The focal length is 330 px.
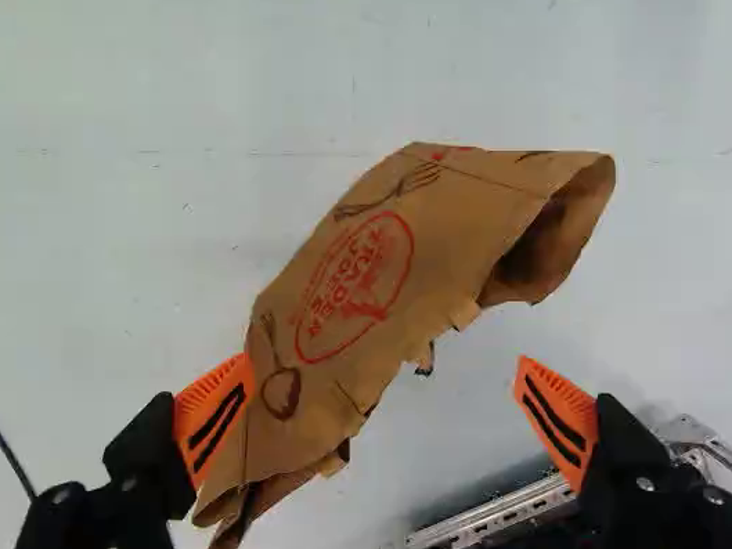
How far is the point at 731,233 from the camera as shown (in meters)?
0.457

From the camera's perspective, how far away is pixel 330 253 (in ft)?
1.375

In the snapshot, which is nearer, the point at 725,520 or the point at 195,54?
the point at 725,520

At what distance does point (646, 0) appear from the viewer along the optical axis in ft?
1.387

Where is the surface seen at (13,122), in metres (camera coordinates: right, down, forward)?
(-0.537, -0.231, 0.525)

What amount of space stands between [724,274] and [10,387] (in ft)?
3.982

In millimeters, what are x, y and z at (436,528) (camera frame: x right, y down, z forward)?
(119, 431, 527)

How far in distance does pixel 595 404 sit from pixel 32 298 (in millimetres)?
785

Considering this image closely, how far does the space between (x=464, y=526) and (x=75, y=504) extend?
1.941 feet

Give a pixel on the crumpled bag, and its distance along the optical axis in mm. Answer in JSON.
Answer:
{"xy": [357, 281], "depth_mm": 333}

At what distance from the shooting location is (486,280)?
0.225m

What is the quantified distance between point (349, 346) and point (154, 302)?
42.1 cm

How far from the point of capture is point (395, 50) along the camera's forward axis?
1.518ft

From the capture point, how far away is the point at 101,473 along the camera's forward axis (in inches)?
24.10

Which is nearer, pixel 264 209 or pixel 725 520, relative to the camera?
pixel 725 520

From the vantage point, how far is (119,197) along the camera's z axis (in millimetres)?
528

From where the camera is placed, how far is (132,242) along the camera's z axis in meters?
0.538

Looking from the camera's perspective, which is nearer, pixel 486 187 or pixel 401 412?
pixel 486 187
